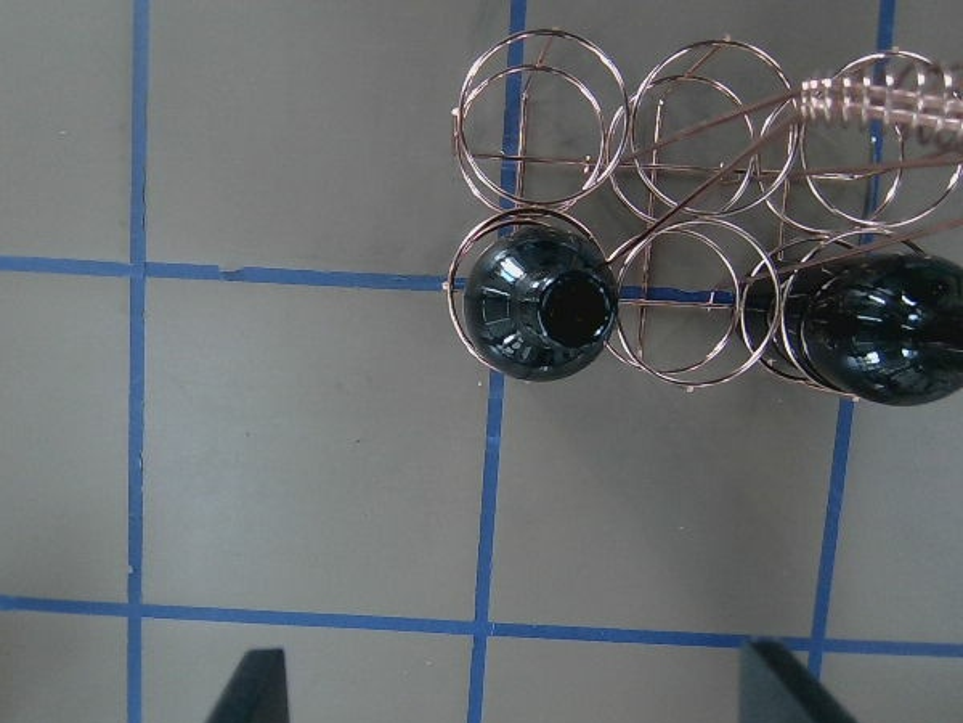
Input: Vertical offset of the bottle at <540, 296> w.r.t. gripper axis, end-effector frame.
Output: In the gripper frame, the vertical correction needed to align with the bottle at <540, 296> is 0.080 m up.
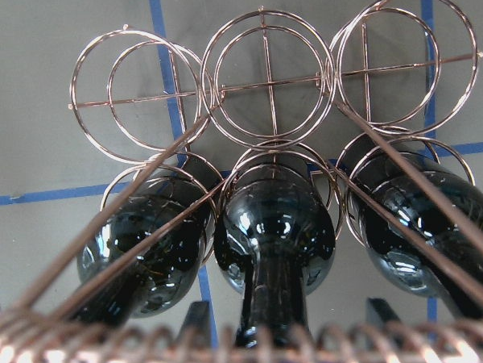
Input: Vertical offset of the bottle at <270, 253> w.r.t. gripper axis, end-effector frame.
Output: In the gripper frame, the vertical correction needed to align with the bottle at <270, 253> is 0.023 m up.
